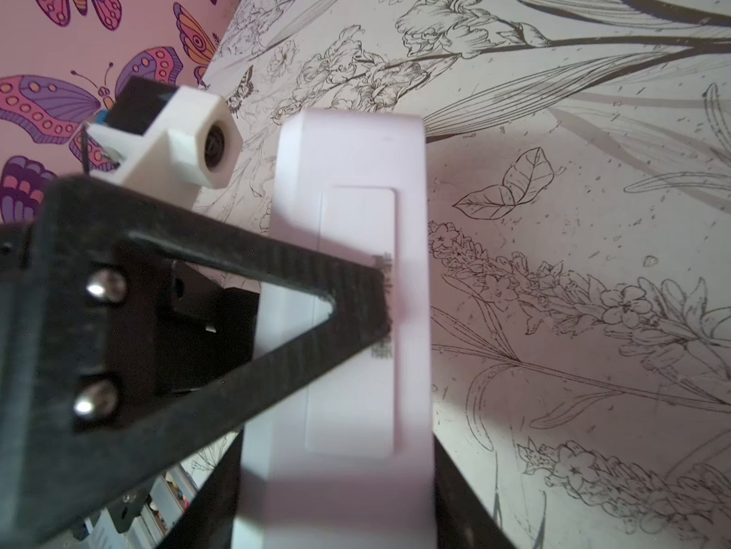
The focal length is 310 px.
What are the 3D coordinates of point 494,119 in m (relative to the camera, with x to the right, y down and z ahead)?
(0.099, -0.113, 0.252)

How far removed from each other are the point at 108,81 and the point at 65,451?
659 millimetres

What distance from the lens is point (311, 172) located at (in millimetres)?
91

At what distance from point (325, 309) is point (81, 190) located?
0.06m

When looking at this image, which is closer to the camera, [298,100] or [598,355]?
[598,355]

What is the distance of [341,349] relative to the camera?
6.7 cm

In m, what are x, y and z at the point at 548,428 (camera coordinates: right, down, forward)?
(0.099, 0.079, 0.184)

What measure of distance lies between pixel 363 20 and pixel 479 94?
0.19 meters

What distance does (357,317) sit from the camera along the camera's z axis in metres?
0.07

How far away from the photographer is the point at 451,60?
28.6 cm

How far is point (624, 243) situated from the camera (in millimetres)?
195

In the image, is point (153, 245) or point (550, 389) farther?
point (550, 389)

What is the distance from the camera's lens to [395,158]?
0.313 ft

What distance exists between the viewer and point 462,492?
7.2 centimetres

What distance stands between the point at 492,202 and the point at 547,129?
60 millimetres

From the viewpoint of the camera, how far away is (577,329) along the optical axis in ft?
0.63

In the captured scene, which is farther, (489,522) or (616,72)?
(616,72)

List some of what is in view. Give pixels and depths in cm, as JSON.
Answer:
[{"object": "alarm", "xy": [356, 404], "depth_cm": 7.7}]
